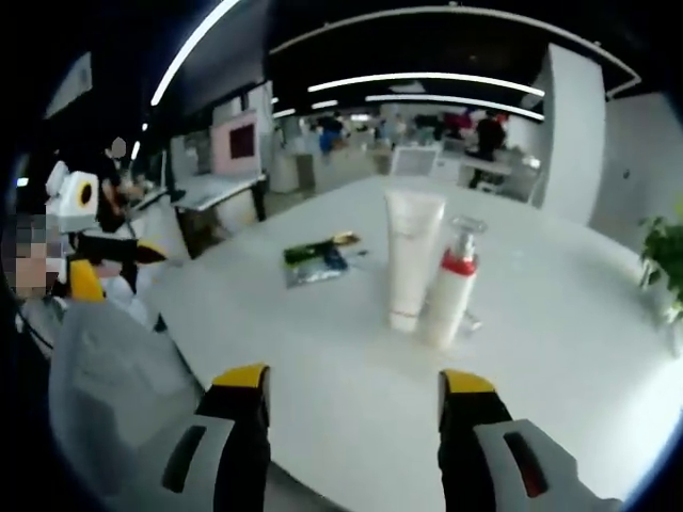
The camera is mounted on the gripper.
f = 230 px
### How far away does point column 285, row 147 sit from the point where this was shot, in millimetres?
Roughly 3123 mm.

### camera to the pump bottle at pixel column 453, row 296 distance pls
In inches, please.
Roughly 8.7 in.

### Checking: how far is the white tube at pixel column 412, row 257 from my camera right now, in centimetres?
Roughly 23.7 cm.

